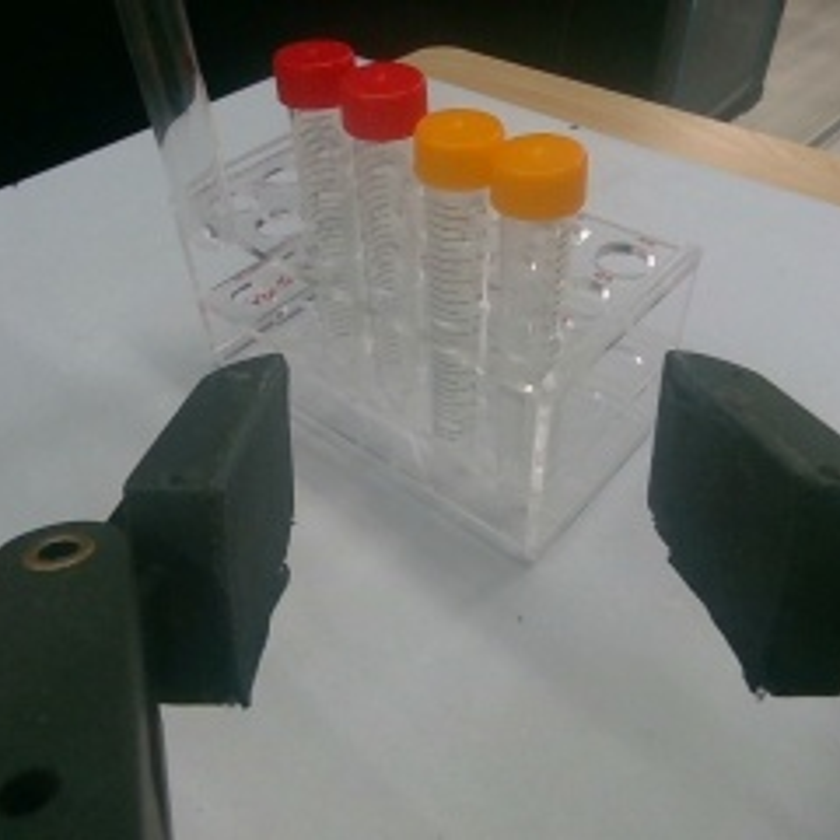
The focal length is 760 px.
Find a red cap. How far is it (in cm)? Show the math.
Location: (313, 61)
Opposite edges: (274, 73), (348, 73)
Size in the image = 348 - 274 = 74 px
Physical size ≈ 1.9 cm
Depth = focal length · physical size / size in the image = 760 · 1.9 / 74 = 19.5 cm
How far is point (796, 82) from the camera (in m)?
2.209
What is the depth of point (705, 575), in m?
0.091
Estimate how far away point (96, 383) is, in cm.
29.9
